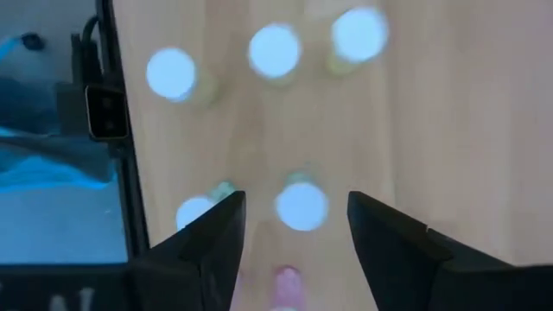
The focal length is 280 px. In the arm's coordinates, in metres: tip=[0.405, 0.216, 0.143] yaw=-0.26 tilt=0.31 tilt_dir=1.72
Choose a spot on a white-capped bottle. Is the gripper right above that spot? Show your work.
White-capped bottle: at (301, 207)
Going straight down, the gripper lands at: (304, 184)
Error right in the picture ≈ -0.002 m
Error up in the picture ≈ -0.013 m
Picture right, in the arm's axes = (cos(yaw), sin(yaw)) = (cos(-0.26), sin(-0.26)) = (0.966, -0.257)
Picture up, in the arm's axes = (-sin(yaw), cos(yaw)) = (0.257, 0.966)
Move = error right × picture right + error up × picture up = -0.002 × (0.966, -0.257) + (-0.013) × (0.257, 0.966) = (-0.005, -0.012) m
Goal = tip + move = (0.405, 0.216) + (-0.005, -0.012) = (0.400, 0.204) m
Distance to move = √((-0.005)² + (-0.012)²) = 0.013 m
Lined up (within 0.02 m)? 0.013 < 0.02, so yes
